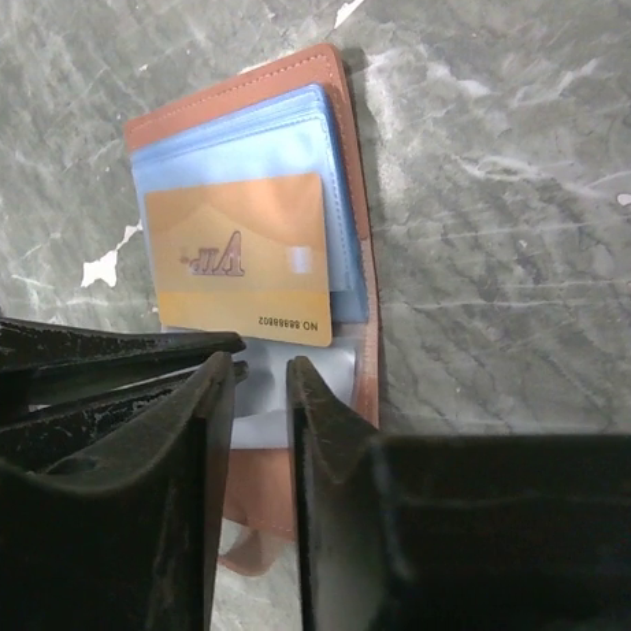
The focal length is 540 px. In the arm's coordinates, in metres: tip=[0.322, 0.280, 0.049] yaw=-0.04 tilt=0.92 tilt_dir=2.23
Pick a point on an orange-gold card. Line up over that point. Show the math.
Orange-gold card: pixel (237, 248)
Going straight down, the gripper lands at: (323, 338)
Offset right in the picture: about -0.036 m
Offset up in the picture: about 0.025 m
Picture right, in the arm's axes = (cos(yaw), sin(yaw)) = (cos(-0.04), sin(-0.04)) = (0.999, -0.040)
Picture up, in the arm's axes = (-sin(yaw), cos(yaw)) = (0.040, 0.999)
Move = offset right * picture right + offset up * picture up = -0.036 * (0.999, -0.040) + 0.025 * (0.040, 0.999) = (-0.035, 0.026) m
New position = tip + move = (0.322, 0.280) + (-0.035, 0.026) = (0.287, 0.306) m
Length of the move = sqrt((-0.035)^2 + 0.026^2) = 0.044 m
Lined up already (within 0.02 m)? 0.044 >= 0.02, so no
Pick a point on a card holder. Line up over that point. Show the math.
Card holder: pixel (279, 137)
Going straight down, the gripper lands at: (323, 338)
Offset right in the picture: about -0.017 m
Offset up in the picture: about 0.060 m
Picture right, in the arm's axes = (cos(yaw), sin(yaw)) = (cos(-0.04), sin(-0.04)) = (0.999, -0.040)
Picture up, in the arm's axes = (-sin(yaw), cos(yaw)) = (0.040, 0.999)
Move = offset right * picture right + offset up * picture up = -0.017 * (0.999, -0.040) + 0.060 * (0.040, 0.999) = (-0.015, 0.061) m
New position = tip + move = (0.322, 0.280) + (-0.015, 0.061) = (0.307, 0.341) m
Length of the move = sqrt((-0.015)^2 + 0.061^2) = 0.063 m
Lined up already (within 0.02 m)? 0.063 >= 0.02, so no
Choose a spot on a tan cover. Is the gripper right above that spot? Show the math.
Tan cover: pixel (259, 501)
Going straight down, the gripper lands at: (323, 338)
Offset right in the picture: about -0.027 m
Offset up in the picture: about -0.069 m
Picture right, in the arm's axes = (cos(yaw), sin(yaw)) = (cos(-0.04), sin(-0.04)) = (0.999, -0.040)
Picture up, in the arm's axes = (-sin(yaw), cos(yaw)) = (0.040, 0.999)
Move = offset right * picture right + offset up * picture up = -0.027 * (0.999, -0.040) + (-0.069) * (0.040, 0.999) = (-0.030, -0.068) m
New position = tip + move = (0.322, 0.280) + (-0.030, -0.068) = (0.292, 0.212) m
Length of the move = sqrt((-0.030)^2 + (-0.068)^2) = 0.074 m
Lined up (within 0.02 m)? 0.074 >= 0.02, so no
